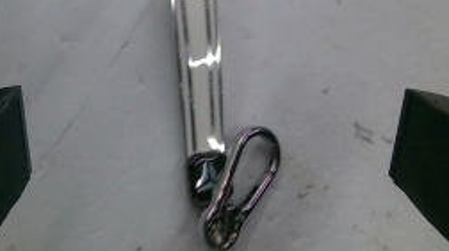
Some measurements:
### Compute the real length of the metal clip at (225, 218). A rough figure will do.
0.05 metres

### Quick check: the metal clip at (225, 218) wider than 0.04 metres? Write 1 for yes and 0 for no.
0

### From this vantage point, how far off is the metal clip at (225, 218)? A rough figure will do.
0.13 metres

